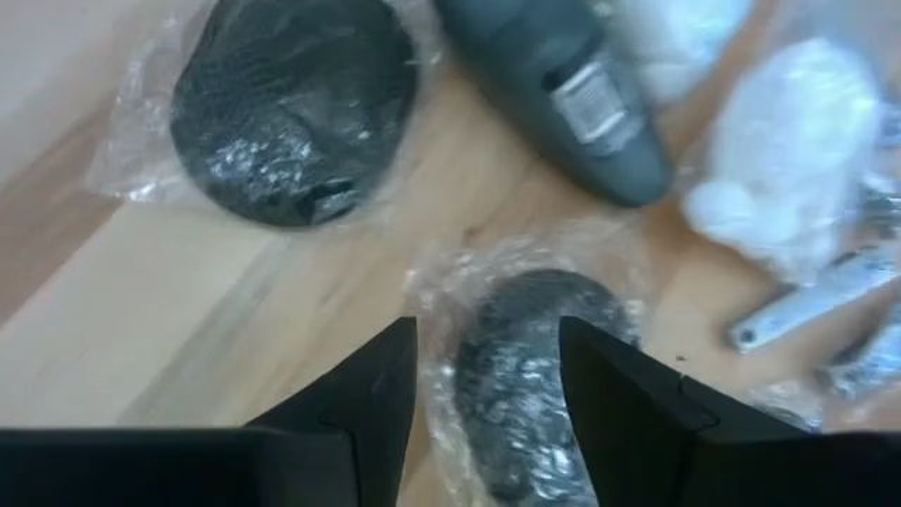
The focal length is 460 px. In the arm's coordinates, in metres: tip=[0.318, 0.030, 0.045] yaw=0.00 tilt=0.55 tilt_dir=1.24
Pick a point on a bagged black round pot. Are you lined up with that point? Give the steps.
Bagged black round pot: pixel (524, 369)
Spot straight below the gripper: (451, 337)
Error right in the picture: about 0.024 m
Error up in the picture: about -0.011 m
Picture right, in the arm's axes = (cos(yaw), sin(yaw)) = (cos(0.00), sin(0.00)) = (1.000, 0.000)
Picture up, in the arm's axes = (-sin(yaw), cos(yaw)) = (0.000, 1.000)
Move = error right * picture right + error up * picture up = 0.024 * (1.000, 0.000) + (-0.011) * (0.000, 1.000) = (0.024, -0.011) m
New position = tip + move = (0.318, 0.030) + (0.024, -0.011) = (0.342, 0.019) m
Distance to move = sqrt(0.024^2 + (-0.011)^2) = 0.026 m
Lined up (within 0.02 m)? 0.026 >= 0.02, so no
